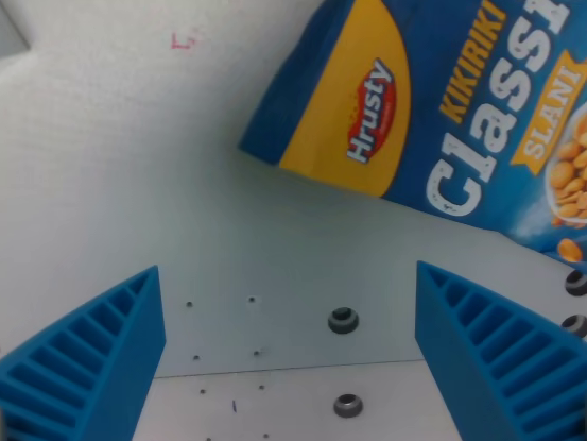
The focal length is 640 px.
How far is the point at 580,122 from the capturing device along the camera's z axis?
11.72 inches

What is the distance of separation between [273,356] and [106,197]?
0.13 m

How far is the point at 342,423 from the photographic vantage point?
0.40 metres

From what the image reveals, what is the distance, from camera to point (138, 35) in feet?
1.03

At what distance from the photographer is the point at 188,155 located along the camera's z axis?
0.34m

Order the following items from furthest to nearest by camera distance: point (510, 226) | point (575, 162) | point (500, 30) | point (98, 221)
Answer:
point (98, 221)
point (510, 226)
point (575, 162)
point (500, 30)

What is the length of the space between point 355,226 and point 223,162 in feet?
0.26

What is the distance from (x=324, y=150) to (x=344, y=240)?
7.2 cm

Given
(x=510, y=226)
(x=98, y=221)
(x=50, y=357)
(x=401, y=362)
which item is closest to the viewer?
(x=50, y=357)

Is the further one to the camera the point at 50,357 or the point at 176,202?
the point at 176,202

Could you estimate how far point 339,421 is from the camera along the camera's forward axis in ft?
1.31

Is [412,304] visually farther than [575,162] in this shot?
Yes

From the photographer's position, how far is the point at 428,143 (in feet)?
0.99

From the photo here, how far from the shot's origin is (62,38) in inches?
12.36

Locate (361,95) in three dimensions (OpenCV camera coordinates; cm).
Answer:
(3.1, -5.7, 29.4)

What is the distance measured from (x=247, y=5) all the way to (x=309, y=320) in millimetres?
176

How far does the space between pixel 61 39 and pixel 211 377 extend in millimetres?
206

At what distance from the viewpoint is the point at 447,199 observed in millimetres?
314

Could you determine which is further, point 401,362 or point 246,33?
point 401,362

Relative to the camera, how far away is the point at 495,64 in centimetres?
29.0

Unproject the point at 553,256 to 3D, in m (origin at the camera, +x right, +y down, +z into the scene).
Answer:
(0.139, 0.019, 0.347)

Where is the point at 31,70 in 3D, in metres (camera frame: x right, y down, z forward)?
(-0.130, -0.074, 0.319)

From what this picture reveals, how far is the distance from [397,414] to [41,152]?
259mm
